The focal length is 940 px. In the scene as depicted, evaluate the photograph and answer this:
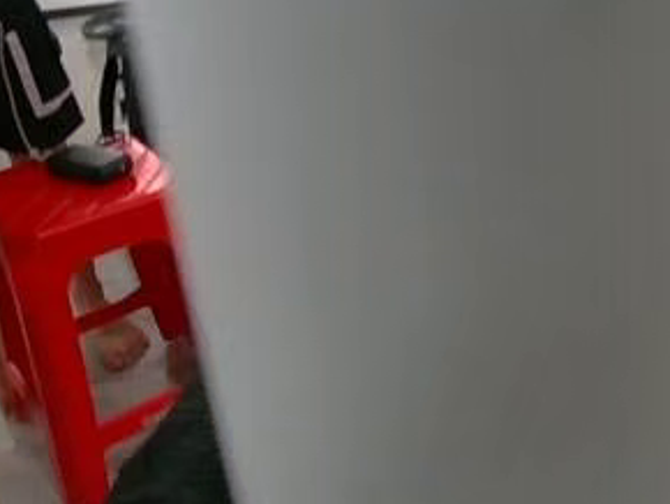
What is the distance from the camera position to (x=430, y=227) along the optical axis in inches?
2.31

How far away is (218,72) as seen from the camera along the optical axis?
0.198ft

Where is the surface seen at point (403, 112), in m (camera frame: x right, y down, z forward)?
(0.004, -0.008, 0.056)

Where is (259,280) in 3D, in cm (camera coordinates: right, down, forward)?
(-0.5, 0.2, 6.5)

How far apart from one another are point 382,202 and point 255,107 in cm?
1.0

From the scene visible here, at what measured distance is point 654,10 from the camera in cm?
5.1

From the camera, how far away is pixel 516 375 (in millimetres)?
61

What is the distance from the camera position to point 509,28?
0.053m

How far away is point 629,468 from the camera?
62 millimetres

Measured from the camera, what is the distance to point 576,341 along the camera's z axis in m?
0.059

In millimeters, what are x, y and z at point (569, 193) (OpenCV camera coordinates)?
(14, -4, 56)

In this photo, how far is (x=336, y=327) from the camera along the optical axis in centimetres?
6.4

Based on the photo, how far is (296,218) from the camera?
0.202 ft
